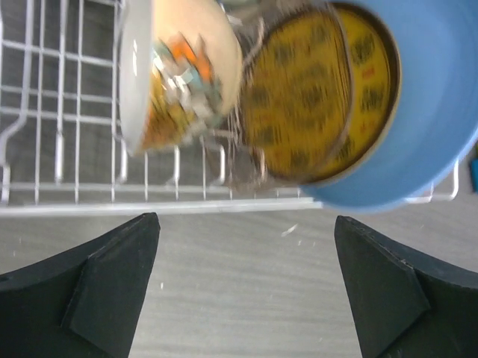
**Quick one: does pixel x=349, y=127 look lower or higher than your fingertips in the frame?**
In the frame, pixel x=349, y=127 appears higher than the fingertips.

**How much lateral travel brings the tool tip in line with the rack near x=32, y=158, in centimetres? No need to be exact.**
My estimate is 18 cm left.

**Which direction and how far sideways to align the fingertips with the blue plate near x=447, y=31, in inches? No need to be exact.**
5 in right.

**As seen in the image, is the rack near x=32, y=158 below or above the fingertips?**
The rack near x=32, y=158 appears above the fingertips in the image.

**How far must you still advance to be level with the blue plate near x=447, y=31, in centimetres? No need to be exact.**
13 cm more.

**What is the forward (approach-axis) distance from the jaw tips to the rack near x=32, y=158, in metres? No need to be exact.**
It's 0.10 m.

